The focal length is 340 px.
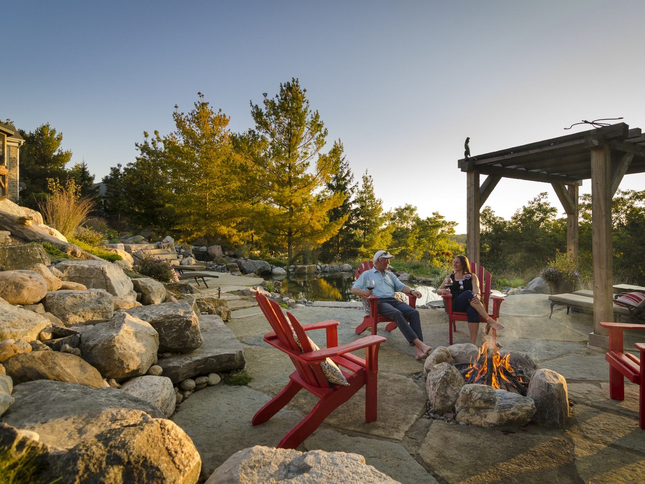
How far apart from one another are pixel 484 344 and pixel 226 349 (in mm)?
2152

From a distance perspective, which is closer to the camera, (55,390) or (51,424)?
(51,424)

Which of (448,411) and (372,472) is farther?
(448,411)

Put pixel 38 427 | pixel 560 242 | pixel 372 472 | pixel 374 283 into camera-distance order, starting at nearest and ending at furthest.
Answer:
pixel 372 472
pixel 38 427
pixel 374 283
pixel 560 242

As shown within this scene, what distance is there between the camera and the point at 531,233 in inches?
488

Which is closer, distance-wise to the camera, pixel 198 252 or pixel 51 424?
pixel 51 424

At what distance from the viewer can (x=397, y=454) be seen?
1777 millimetres

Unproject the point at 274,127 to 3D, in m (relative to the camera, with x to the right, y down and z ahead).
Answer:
(-2.13, -5.07, 15.35)

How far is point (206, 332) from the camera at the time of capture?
3.56 meters

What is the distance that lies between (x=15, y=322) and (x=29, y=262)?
1617 millimetres

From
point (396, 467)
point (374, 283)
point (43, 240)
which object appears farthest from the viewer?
point (43, 240)

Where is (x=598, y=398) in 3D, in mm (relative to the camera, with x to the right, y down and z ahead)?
(1982, 1122, 2373)

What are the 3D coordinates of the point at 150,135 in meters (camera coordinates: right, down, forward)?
(-9.40, -5.83, 19.29)

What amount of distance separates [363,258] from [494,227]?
7.70m

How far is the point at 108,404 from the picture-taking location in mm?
1654

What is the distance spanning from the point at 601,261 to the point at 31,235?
7408mm

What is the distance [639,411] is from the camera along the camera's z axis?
1981mm

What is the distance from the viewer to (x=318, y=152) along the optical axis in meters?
15.7

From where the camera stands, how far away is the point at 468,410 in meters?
2.11

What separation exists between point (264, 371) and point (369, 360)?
1279 mm

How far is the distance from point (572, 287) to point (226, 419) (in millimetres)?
7017

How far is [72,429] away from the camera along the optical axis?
1418 millimetres

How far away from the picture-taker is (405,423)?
210 cm
